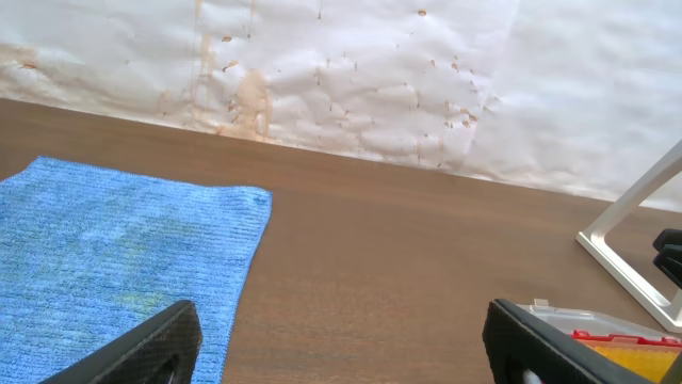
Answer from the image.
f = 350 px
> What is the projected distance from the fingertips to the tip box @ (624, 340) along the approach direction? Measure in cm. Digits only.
14.1
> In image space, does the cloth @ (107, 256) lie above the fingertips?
Yes.
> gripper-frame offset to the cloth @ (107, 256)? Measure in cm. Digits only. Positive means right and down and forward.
[-21.5, 11.4, 16.6]
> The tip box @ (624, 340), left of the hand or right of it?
right
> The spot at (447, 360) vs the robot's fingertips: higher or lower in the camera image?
Lower.
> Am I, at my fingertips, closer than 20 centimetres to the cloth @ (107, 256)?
No.
